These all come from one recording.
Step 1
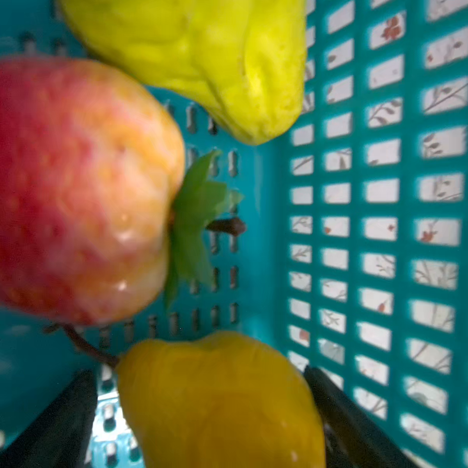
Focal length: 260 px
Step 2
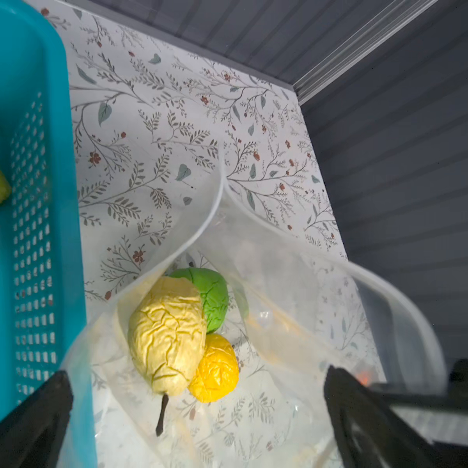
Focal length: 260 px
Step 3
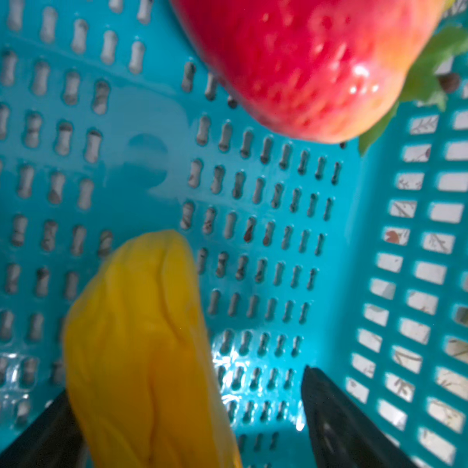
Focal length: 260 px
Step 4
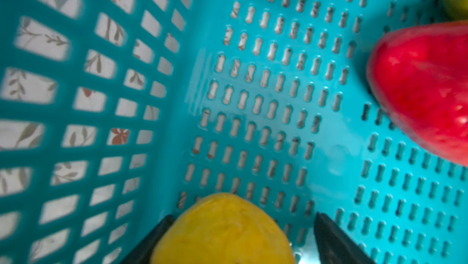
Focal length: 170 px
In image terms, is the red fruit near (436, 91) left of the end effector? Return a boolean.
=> False
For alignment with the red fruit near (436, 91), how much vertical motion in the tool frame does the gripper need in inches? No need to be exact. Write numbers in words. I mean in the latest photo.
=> Up by three inches.
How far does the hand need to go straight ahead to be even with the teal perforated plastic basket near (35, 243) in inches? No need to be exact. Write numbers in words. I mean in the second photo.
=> Four inches.
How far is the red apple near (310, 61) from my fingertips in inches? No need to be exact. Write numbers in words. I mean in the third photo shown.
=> Four inches.
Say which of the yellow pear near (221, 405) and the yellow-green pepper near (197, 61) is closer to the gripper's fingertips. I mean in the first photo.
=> The yellow pear.
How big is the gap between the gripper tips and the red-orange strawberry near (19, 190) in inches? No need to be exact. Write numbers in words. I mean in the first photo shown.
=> Three inches.
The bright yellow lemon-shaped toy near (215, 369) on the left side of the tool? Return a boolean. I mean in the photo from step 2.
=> False
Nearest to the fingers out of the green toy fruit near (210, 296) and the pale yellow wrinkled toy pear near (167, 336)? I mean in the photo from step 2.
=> The pale yellow wrinkled toy pear.
